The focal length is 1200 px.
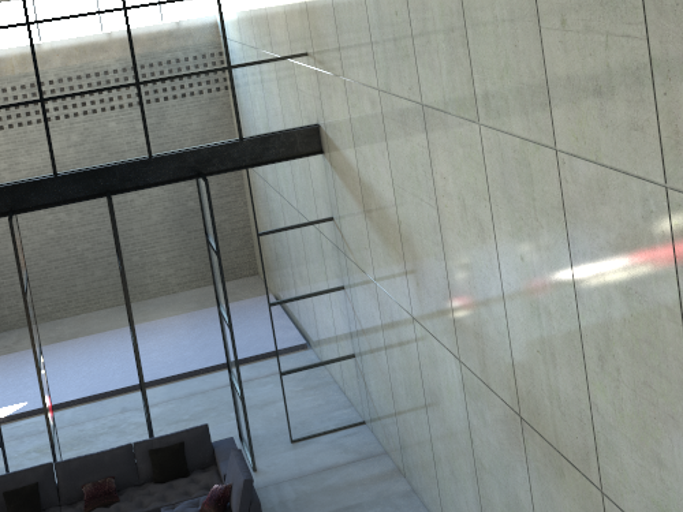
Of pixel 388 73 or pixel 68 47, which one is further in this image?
pixel 68 47

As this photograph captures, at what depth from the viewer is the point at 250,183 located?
14597 mm

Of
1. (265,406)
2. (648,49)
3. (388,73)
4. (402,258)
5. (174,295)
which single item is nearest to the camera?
(648,49)

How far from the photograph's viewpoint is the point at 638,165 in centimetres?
637

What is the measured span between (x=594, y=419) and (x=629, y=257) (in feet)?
4.93

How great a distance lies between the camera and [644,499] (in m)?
7.38

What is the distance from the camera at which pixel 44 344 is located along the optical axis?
69.2ft

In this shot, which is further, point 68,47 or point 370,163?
point 68,47

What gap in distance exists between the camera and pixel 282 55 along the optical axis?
1434cm

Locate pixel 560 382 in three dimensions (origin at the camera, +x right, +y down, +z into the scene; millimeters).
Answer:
(1496, 854, 8332)

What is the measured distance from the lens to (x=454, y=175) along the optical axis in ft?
31.7

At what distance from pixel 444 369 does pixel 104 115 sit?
532 centimetres

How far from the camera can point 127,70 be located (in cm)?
1395

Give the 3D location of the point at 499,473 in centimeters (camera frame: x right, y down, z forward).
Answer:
(131, 177, 1026)

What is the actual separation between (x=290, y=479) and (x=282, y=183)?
3.42 meters

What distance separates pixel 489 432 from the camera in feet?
33.7

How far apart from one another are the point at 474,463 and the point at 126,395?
8.28 metres

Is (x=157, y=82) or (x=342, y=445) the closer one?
(x=157, y=82)

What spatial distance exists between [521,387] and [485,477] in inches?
69.1

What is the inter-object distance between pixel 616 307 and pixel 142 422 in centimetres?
1088

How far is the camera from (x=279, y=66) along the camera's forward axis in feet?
47.1

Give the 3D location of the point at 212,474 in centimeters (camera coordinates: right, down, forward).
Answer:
(-140, 235, 1387)

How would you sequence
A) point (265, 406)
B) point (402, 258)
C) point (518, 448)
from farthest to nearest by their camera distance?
1. point (265, 406)
2. point (402, 258)
3. point (518, 448)
